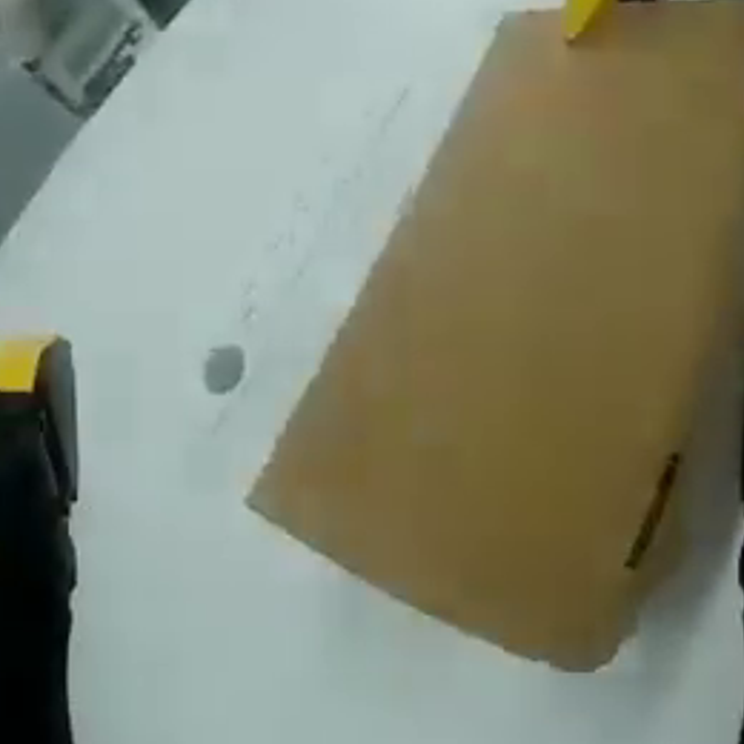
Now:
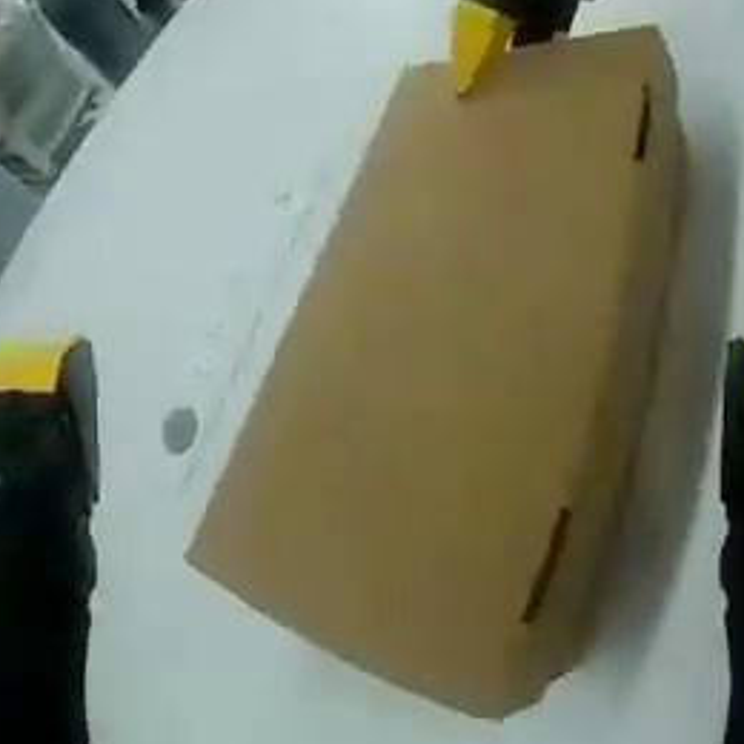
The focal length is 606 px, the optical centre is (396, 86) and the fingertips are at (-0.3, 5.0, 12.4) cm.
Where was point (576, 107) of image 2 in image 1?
[680, 66]
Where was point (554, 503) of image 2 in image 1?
[661, 449]
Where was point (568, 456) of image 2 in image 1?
[673, 403]
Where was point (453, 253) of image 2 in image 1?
[560, 195]
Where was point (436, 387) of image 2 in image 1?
[540, 328]
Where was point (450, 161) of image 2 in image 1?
[557, 106]
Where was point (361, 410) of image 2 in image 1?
[459, 349]
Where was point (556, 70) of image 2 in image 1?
[660, 28]
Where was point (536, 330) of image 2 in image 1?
[646, 275]
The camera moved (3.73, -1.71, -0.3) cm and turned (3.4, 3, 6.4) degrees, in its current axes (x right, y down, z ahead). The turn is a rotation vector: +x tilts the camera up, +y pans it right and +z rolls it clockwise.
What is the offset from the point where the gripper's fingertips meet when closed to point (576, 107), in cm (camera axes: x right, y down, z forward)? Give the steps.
In image 1: (680, 66)
Lens distortion: too large to triangulate
Depth ~ 26.5 cm
Right of the camera ~ 8.1 cm
Down from the camera ~ 1.0 cm
Offset = (right, down, depth) - fingertips = (8.1, 1.0, 26.5) - (-0.3, 5.0, 12.4) = (8.4, -4.0, 14.1) cm
Would the fingertips close on that exact spot? no
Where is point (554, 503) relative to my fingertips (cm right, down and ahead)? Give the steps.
In image 1: (661, 449)
Lens distortion: too large to triangulate
Depth ~ 15.2 cm
Right of the camera ~ 4.9 cm
Down from the camera ~ 13.1 cm
Offset = (right, down, depth) - fingertips = (4.9, 13.1, 15.2) - (-0.3, 5.0, 12.4) = (5.2, 8.1, 2.8) cm
Would the fingertips close on that exact spot? no
